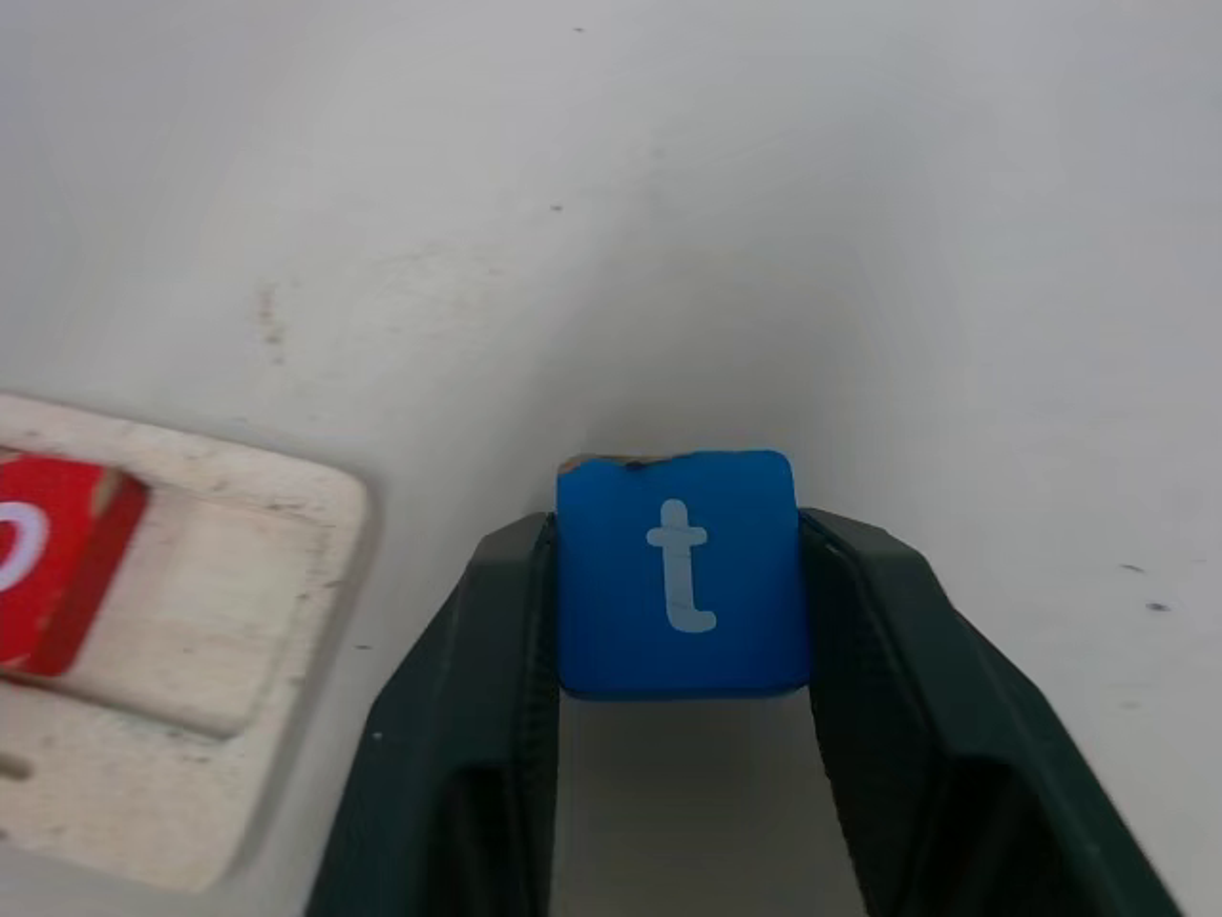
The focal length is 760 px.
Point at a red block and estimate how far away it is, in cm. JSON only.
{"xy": [69, 514], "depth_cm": 11.3}
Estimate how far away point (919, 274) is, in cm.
13.1
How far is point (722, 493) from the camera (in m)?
0.094
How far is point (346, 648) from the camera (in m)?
0.106
